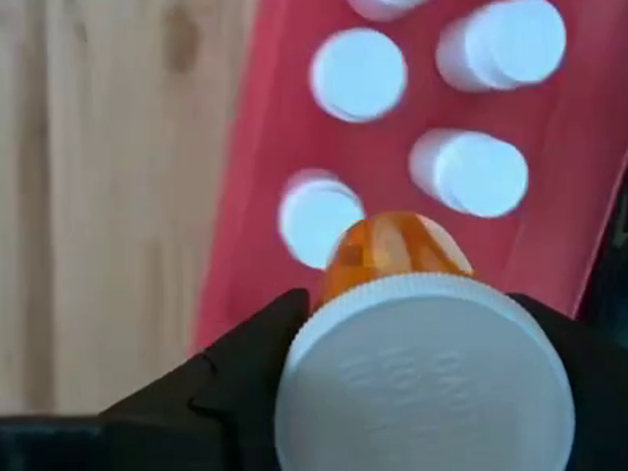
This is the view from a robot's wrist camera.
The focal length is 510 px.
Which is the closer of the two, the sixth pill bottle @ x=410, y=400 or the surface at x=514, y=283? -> The sixth pill bottle @ x=410, y=400.
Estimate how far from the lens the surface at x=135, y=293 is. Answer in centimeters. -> 30.5 cm.
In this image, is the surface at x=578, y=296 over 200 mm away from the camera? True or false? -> True.
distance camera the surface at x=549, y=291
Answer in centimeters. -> 29.3 cm.
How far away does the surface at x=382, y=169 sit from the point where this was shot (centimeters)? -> 29.9 cm.
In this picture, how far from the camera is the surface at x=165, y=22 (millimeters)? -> 273 mm.
